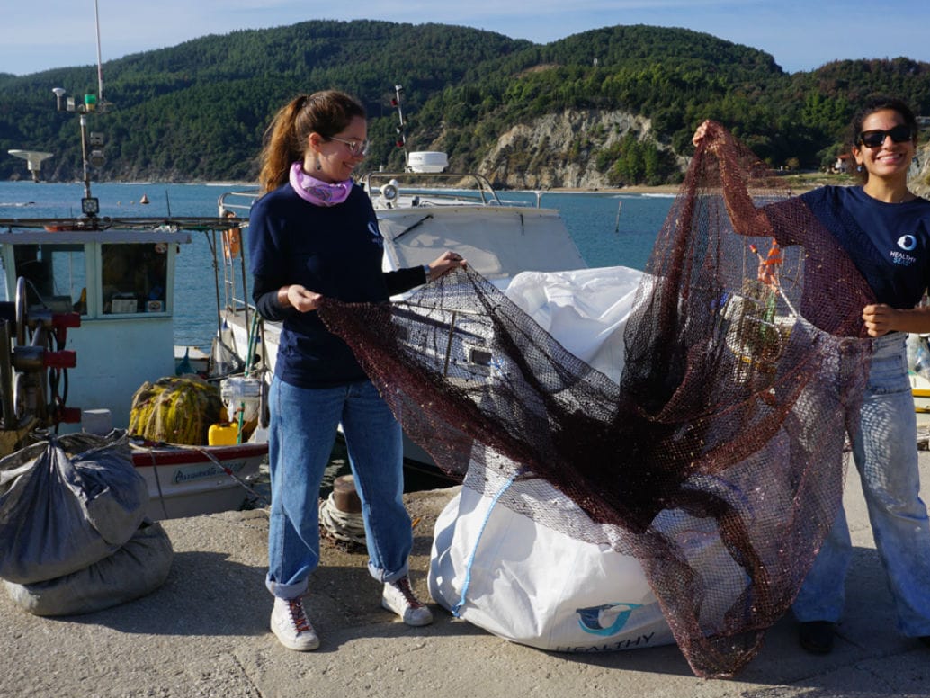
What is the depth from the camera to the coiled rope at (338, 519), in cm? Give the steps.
Opposite edges: (319, 508), (365, 538)
Real size across the line of sight ≈ 23.3 cm
Apparent size = √((365 − 319)² + (538 − 508)²) = 55 px
Focal length ≈ 1000 px
Depth = focal length × real size ÷ apparent size = 1000 × 23.3 ÷ 55 = 423.6 cm
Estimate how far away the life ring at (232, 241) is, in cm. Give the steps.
Opposite edges: (231, 228), (233, 259)
Real size across the line of sight ≈ 35.3 cm
Apparent size = √((233 − 231)² + (259 − 228)²) = 31 px
Depth = focal length × real size ÷ apparent size = 1000 × 35.3 ÷ 31 = 1138.7 cm
